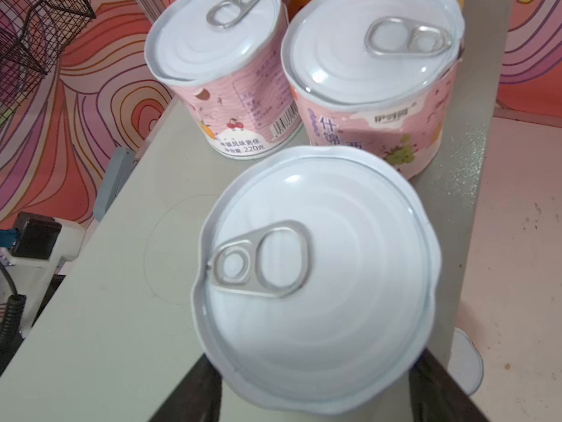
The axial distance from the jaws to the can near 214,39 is 11 cm.
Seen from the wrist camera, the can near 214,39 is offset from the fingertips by 5 cm to the left.
